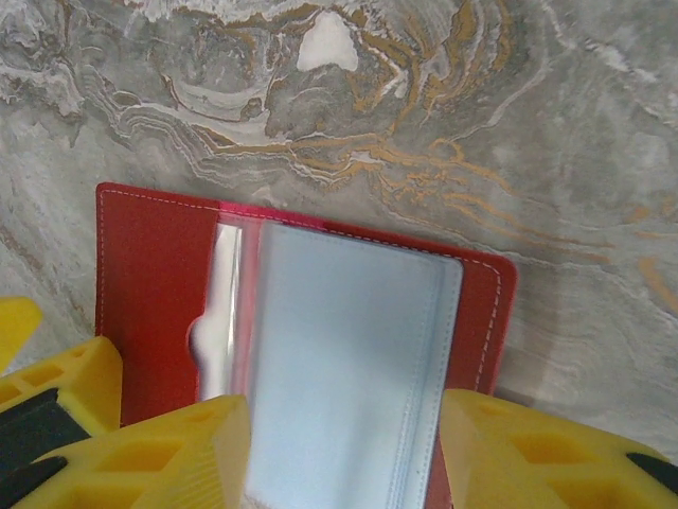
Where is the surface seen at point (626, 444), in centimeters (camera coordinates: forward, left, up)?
(6.5, -4.6, -3.0)

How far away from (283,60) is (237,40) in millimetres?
21

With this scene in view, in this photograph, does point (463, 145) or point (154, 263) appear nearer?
point (463, 145)

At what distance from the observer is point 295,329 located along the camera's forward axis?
0.137 meters

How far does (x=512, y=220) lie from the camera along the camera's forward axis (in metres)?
0.110

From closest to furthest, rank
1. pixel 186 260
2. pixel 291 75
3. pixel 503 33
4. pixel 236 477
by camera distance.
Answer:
1. pixel 236 477
2. pixel 503 33
3. pixel 291 75
4. pixel 186 260

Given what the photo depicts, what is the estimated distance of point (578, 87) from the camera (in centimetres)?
10.0

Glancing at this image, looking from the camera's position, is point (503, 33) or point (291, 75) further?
point (291, 75)

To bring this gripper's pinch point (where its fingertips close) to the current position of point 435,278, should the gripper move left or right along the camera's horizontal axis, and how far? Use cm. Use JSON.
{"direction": "right", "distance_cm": 2.6}

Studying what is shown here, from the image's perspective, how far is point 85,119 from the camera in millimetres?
183

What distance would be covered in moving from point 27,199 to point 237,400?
0.195 meters

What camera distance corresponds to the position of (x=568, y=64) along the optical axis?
0.100 metres

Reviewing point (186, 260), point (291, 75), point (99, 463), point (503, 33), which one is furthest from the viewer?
point (186, 260)

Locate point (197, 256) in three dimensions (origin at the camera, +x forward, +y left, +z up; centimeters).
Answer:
(15.2, 5.3, 0.0)

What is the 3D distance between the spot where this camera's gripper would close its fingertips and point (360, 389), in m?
0.037

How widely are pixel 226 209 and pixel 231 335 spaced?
45mm

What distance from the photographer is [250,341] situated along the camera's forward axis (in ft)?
0.479

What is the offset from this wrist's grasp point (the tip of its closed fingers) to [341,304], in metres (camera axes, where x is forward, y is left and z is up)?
(0.036, 0.001, 0.020)

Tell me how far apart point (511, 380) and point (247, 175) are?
10.7 cm

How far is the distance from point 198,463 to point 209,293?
3.65 inches

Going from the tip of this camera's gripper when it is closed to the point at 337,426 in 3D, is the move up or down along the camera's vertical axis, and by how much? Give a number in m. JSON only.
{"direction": "down", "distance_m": 0.021}

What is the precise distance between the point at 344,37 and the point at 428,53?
1.07 inches

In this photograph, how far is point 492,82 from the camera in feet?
0.354

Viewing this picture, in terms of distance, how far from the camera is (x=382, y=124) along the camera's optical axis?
12.2 centimetres

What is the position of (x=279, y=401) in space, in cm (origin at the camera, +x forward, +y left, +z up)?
(14.4, 2.1, -5.1)

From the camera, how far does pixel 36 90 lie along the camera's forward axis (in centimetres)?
19.6

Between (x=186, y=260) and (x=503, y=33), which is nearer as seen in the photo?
(x=503, y=33)
